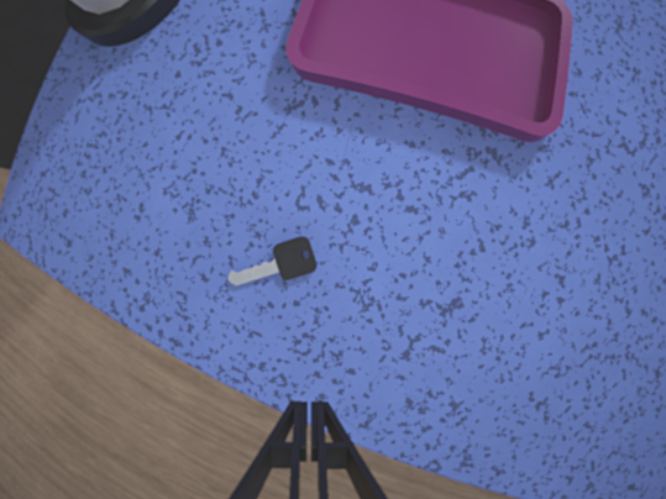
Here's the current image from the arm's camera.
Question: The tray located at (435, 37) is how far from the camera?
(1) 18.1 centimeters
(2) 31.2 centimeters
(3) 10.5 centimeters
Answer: (1)

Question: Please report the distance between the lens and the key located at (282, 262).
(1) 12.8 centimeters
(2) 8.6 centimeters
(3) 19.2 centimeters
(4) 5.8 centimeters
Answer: (3)

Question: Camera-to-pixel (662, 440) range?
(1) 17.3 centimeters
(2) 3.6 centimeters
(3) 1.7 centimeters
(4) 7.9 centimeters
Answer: (1)

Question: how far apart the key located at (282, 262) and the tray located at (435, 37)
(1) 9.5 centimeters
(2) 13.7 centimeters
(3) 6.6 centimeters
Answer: (2)

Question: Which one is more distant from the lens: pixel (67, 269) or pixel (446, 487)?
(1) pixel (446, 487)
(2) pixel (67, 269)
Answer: (1)

